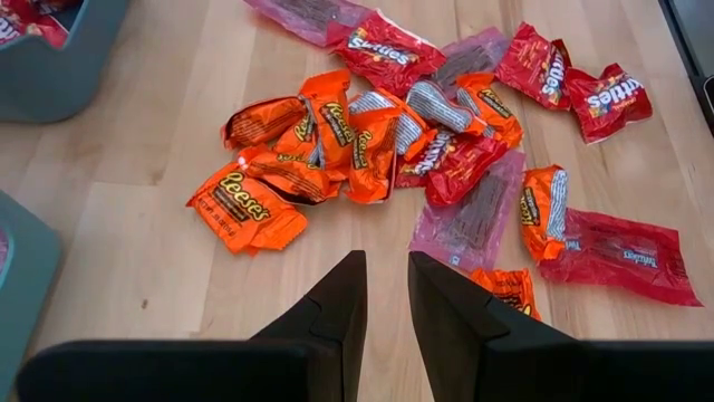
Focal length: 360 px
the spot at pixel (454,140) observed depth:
28.2 cm.
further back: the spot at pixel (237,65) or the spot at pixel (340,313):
The spot at pixel (237,65).
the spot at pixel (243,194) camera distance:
24.7 cm.
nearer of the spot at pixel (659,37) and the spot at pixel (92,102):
The spot at pixel (92,102).
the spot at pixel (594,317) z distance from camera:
25.1 cm.
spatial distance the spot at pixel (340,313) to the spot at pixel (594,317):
25.6 cm.
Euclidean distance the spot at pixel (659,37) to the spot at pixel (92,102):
53.4 cm.
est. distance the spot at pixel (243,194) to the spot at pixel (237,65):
13.0 cm.
